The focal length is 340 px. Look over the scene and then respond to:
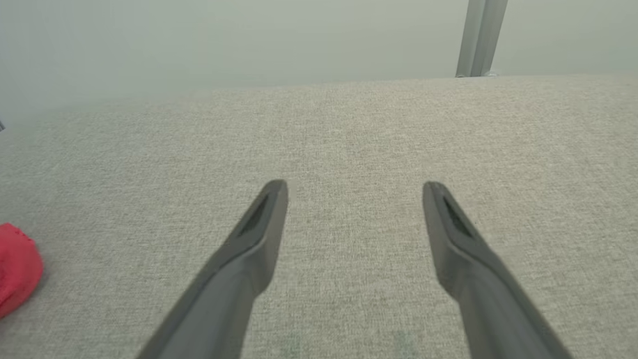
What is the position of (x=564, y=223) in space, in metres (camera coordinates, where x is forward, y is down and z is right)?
(0.184, 0.025, 0.141)

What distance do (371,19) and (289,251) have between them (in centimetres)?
53.4

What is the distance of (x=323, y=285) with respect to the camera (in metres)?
0.169

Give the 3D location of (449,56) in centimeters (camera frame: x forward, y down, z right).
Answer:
(64.0, -24.0, 25.4)

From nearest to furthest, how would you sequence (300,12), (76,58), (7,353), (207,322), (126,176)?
(207,322) → (7,353) → (126,176) → (300,12) → (76,58)

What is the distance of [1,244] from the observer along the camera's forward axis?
16.7 centimetres

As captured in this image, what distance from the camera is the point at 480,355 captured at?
0.065 meters

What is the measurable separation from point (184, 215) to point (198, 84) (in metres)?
0.526

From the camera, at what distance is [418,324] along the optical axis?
0.151m

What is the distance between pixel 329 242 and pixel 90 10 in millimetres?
651

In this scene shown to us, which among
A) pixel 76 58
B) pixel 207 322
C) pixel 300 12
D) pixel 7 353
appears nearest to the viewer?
pixel 207 322

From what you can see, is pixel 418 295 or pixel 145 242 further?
pixel 145 242

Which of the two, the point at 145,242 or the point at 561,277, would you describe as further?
the point at 145,242

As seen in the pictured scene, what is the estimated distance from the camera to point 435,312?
0.154m

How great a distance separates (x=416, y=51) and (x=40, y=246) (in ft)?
2.038

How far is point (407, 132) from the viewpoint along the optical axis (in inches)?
10.54

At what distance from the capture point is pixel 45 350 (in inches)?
6.24

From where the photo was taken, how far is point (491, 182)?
21.5 centimetres

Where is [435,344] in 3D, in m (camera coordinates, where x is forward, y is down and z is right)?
(0.144, 0.071, 0.051)

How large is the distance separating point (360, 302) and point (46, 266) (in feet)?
0.576

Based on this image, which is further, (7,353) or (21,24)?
(21,24)

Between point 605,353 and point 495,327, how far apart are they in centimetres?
12.3

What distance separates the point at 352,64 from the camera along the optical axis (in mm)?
648
